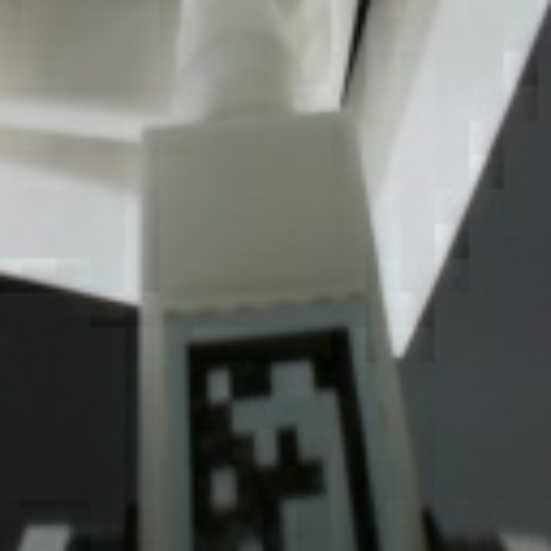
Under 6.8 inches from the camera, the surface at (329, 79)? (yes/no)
Yes

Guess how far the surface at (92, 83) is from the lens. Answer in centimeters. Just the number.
13.4

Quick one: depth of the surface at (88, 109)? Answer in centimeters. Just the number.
13.3

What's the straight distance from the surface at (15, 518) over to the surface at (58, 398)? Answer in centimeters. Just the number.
4.7

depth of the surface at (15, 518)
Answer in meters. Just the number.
0.247

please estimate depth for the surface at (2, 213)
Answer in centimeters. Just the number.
14.5

